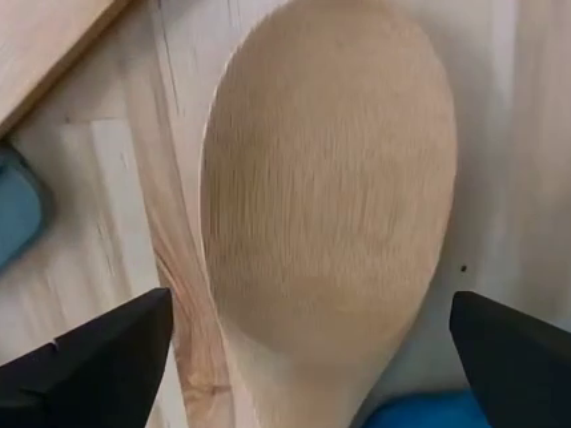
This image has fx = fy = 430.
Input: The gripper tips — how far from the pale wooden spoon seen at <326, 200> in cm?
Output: 3.0 cm
